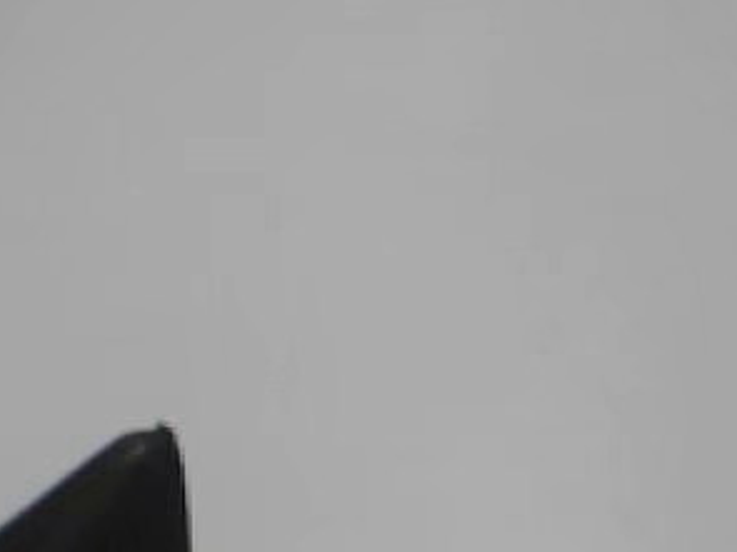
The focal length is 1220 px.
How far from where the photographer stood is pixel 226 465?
1.243 ft

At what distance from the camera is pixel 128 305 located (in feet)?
1.374

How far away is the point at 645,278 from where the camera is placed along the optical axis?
39.3 centimetres

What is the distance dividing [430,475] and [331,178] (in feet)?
0.400

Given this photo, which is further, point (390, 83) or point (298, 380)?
point (390, 83)

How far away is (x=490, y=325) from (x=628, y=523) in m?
0.078

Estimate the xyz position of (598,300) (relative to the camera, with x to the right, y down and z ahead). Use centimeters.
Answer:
(7.4, 0.8, 39.1)

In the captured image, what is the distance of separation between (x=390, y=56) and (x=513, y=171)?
7.6 cm

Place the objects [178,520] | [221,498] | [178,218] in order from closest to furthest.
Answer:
[178,520] < [221,498] < [178,218]

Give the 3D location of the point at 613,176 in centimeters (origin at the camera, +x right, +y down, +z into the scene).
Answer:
(8.5, -3.5, 41.9)

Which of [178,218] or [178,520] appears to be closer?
[178,520]

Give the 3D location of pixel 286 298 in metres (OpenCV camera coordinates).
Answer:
(-0.027, 0.007, 0.411)

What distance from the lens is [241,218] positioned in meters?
0.433

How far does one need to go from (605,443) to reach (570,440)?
1.0 centimetres

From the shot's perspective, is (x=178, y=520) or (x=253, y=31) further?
(x=253, y=31)

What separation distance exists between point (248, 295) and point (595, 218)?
0.390ft

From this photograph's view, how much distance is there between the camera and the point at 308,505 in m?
0.367

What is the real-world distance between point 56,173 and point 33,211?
0.057 ft

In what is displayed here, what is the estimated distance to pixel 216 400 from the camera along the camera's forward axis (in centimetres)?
39.3

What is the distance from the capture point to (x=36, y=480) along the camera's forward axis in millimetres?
387

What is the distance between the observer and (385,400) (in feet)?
1.256

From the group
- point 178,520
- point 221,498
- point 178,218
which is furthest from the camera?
point 178,218

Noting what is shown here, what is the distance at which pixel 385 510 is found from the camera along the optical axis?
0.363m
